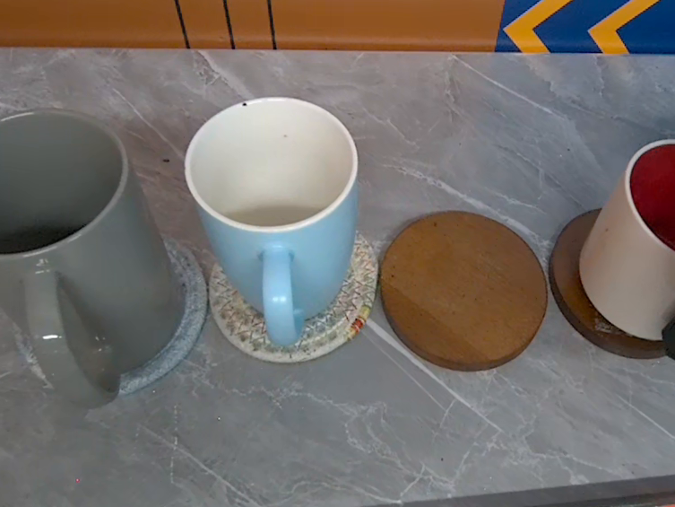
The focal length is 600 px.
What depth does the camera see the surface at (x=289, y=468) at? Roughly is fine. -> 336 millimeters
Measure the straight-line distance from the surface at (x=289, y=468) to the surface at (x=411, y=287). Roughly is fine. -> 124 millimeters
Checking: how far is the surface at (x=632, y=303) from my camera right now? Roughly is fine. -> 332 millimeters
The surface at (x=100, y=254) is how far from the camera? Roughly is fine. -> 290 millimeters
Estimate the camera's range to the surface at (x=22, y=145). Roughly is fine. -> 319 millimeters
